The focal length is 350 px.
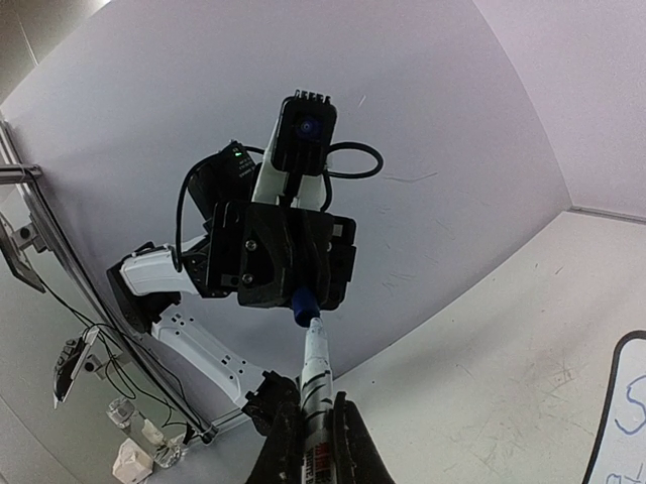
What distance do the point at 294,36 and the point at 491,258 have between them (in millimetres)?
625

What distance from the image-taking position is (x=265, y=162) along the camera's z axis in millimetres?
238

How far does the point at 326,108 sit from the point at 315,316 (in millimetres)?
130

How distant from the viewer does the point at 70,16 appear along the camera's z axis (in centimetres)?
79.2

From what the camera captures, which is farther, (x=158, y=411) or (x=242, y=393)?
(x=158, y=411)

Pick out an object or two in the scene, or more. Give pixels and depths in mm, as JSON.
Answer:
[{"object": "white marker", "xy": [315, 378], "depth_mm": 103}]

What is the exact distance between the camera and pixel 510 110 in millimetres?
665

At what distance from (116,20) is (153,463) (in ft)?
3.376

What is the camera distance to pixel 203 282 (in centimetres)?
35.9

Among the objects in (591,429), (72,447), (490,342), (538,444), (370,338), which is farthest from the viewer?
(72,447)

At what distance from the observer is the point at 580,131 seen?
0.567 metres

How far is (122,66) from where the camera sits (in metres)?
0.561

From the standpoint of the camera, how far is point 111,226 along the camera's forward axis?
622 millimetres

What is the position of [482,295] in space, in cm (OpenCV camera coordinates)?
(34.0, 10.7, 64.7)

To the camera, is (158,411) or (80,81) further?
(158,411)

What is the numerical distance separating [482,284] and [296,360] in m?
0.428

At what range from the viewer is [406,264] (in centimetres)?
69.3

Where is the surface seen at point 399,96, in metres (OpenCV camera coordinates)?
(0.165, -0.291, 0.633)
